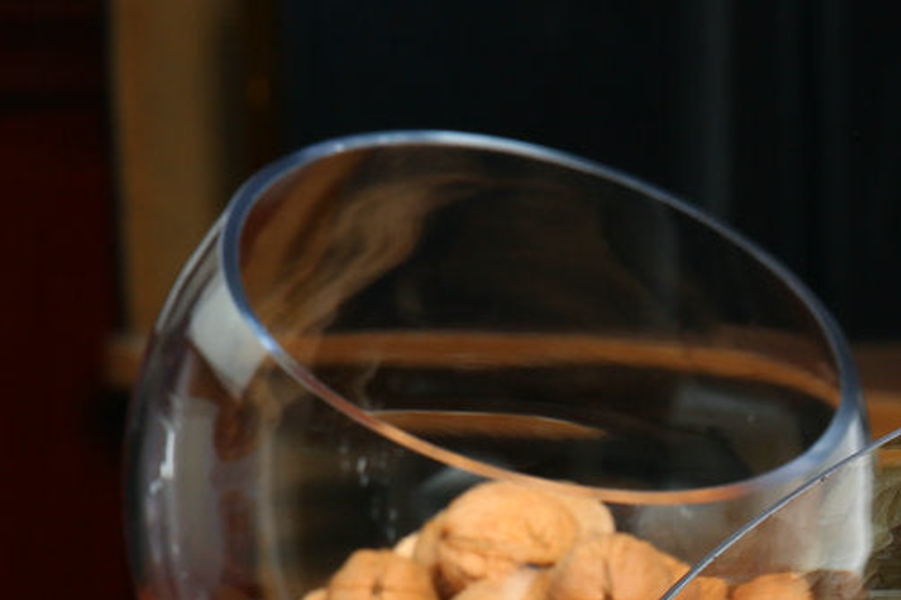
> If I drew a straight line from the beveled glass rim at (579, 165) to the spot at (325, 308), how long would it be (mm)? No need to be exact.
96 mm
> Report the depth value at the beveled glass rim at (579, 165). Report lengths in mm. No need to be exact.
973 mm
> Please tell me the depth of the spot at (291, 237) as seen from the camera. Report lengths in mm. No need to be exact.
913 mm
> What is the depth value of the spot at (246, 445) (mm)? No need to be exact.
857 mm
> The spot at (450, 484) is how far from the camera (mm)? No need to be exact.
864 mm
> Straight-line distance, the spot at (291, 237) to the spot at (246, 445) (mm)? No need to be exact.
82 mm
